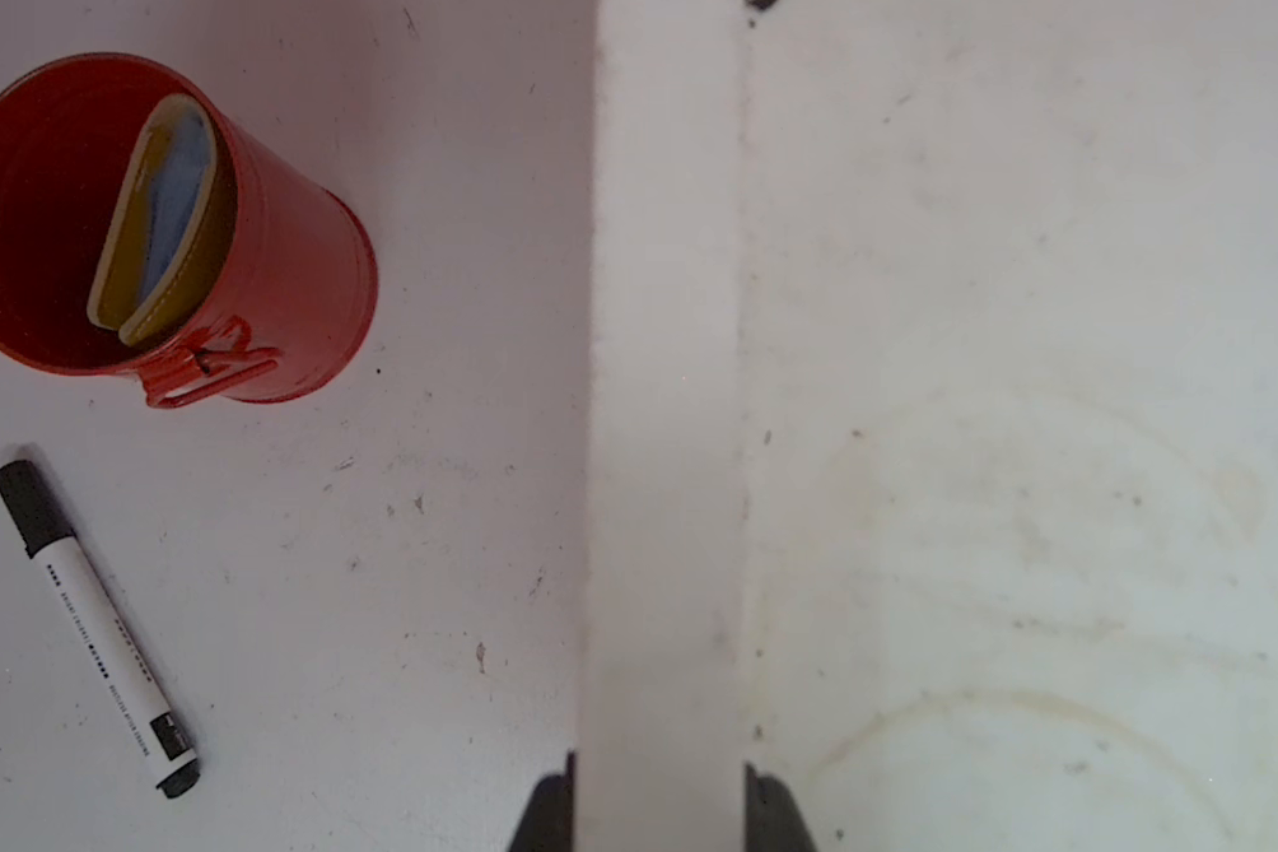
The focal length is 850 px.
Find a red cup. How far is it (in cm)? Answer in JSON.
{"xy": [267, 338], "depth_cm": 29.3}
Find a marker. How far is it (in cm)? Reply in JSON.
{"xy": [22, 487], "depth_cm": 35.7}
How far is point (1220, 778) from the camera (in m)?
0.12
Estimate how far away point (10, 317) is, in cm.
26.2
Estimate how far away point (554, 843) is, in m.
0.08
